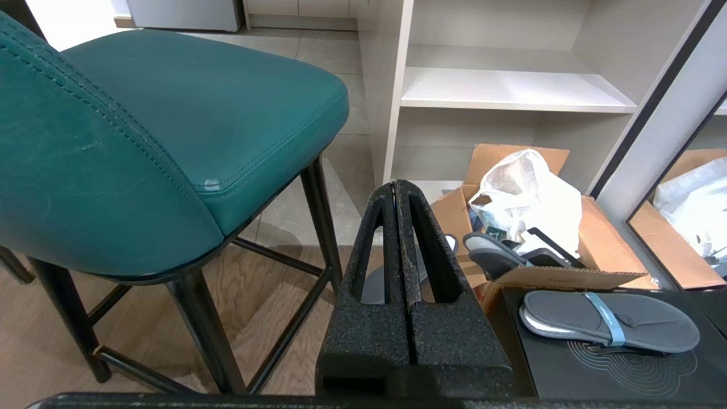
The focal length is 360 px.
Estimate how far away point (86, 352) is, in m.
0.69
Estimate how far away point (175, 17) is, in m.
2.20
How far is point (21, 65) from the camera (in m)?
0.18
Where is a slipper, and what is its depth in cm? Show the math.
Location: (611, 321)
Opposite edges: (520, 308), (697, 329)
Size in the image = √((697 − 520)² + (329 − 308)²) = 178 px
Real size ≈ 29.2 cm
Depth = focal length × real size / size in the image = 360 × 29.2 / 178 = 59.1 cm
